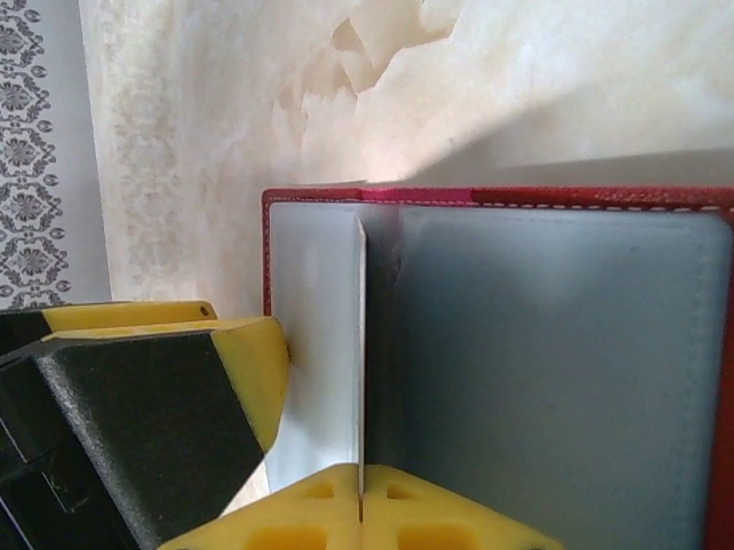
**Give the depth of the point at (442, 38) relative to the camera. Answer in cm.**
10.6 cm

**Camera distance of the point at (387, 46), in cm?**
12.1 cm

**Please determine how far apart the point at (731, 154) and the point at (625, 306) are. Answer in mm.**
22 mm

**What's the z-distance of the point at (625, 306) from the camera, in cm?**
7.0 cm

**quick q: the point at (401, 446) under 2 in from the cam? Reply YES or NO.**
NO

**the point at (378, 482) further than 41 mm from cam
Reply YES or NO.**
YES

